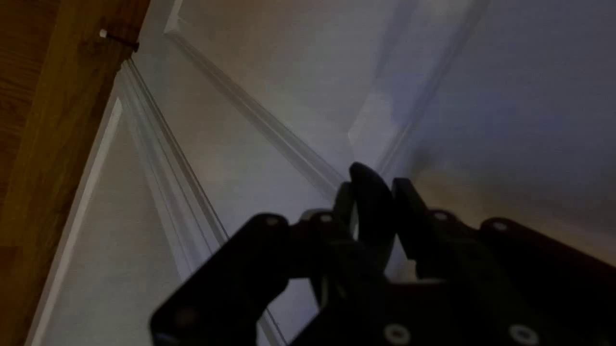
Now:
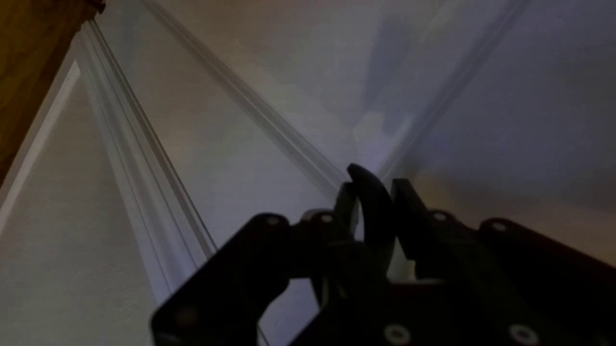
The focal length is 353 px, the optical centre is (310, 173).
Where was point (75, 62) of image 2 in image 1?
[117, 99]
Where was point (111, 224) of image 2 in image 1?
[153, 242]
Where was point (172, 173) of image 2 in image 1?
[199, 190]
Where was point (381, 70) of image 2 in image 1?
[369, 72]
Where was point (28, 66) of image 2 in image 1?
[80, 107]
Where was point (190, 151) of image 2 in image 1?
[213, 168]
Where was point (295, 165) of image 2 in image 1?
[300, 172]
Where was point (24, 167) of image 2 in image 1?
[85, 198]
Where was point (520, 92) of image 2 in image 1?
[496, 77]
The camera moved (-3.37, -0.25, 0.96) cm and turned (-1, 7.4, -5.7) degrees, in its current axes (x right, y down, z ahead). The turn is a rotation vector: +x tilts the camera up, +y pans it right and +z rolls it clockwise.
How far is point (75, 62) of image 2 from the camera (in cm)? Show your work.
Same point in image 1: (117, 99)
Lens distortion: small
Corrected for the turn = (117, 99) rotated by (1, -7.4, 5.7) degrees = (62, 63)
Shift in x = 62 − 75 = -13 px
Pixels from centre = 62 − 310 = -248 px
Depth = (focal length × move right − pixels from centre × move ahead) ÷ shift = (353 × (-3.37) − (-248) × 0.96) ÷ (-13) = (-1189.61 − (-238.08)) ÷ (-13) = -951.53 ÷ (-13) = 73.2 cm
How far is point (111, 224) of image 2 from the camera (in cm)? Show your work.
Same point in image 1: (153, 242)
Lens distortion: small
Corrected for the turn = (153, 242) rotated by (1, -7.4, 5.7) degrees = (89, 221)
Shift in x = 89 − 111 = -22 px
Pixels from centre = 89 − 310 = -221 px
Depth = (focal length × move right − pixels from centre × move ahead) ÷ shift = (353 × (-3.37) − (-221) × 0.96) ÷ (-22) = (-1189.61 − (-212.16)) ÷ (-22) = -977.45 ÷ (-22) = 44.4 cm
